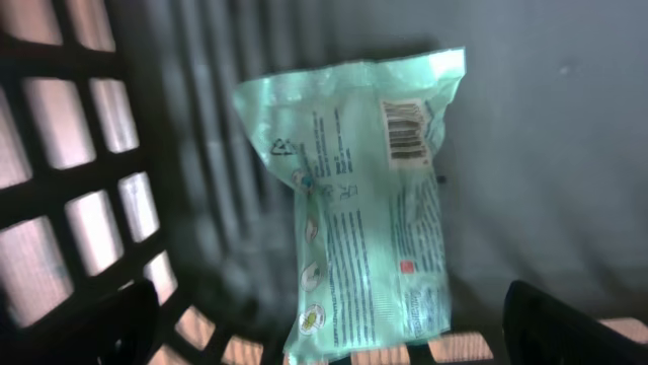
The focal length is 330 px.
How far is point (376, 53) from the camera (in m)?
0.137
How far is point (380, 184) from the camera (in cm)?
12.4
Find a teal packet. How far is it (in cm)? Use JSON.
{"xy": [345, 130], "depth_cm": 12.2}
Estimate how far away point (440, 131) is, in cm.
12.3
